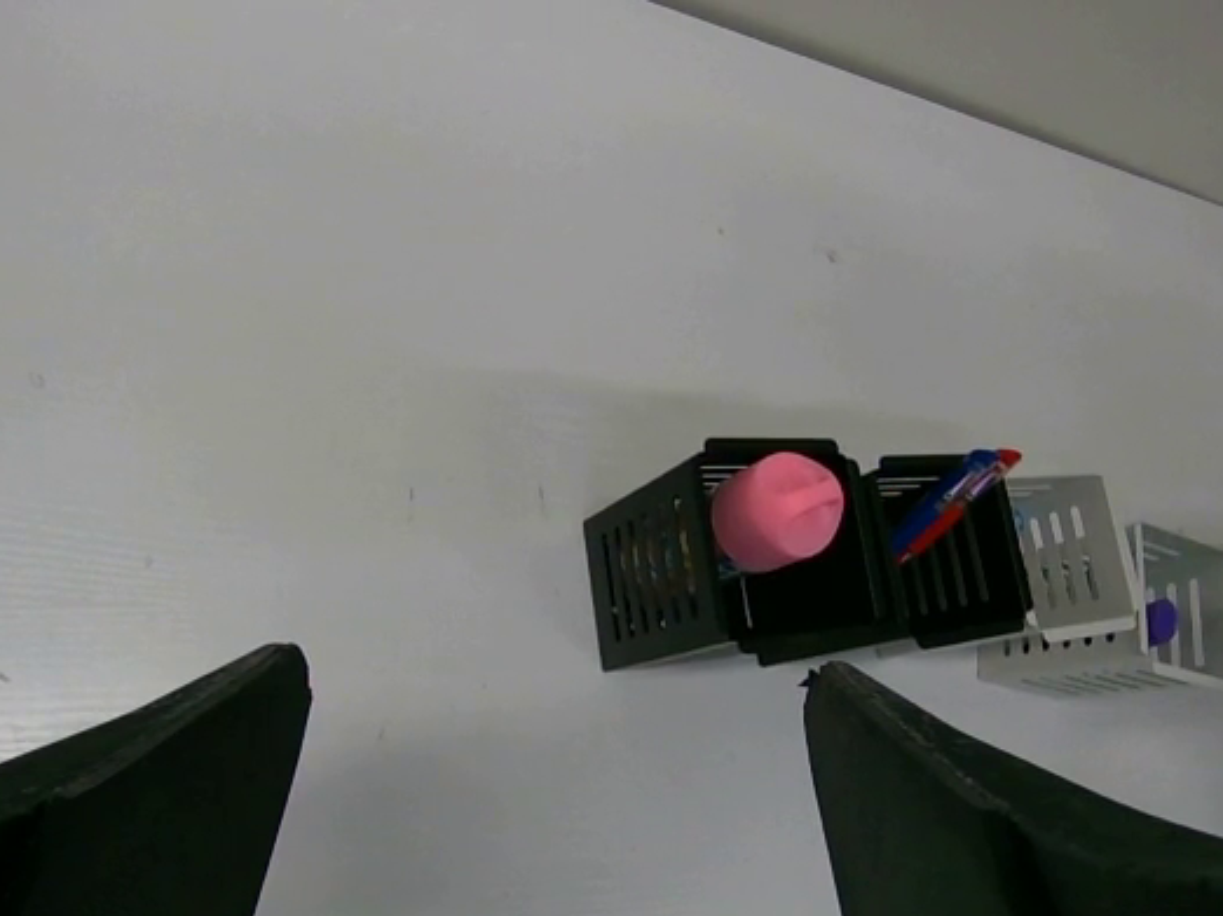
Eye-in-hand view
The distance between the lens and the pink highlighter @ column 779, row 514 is 0.340 m.
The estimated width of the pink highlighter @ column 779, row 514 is 0.050 m.
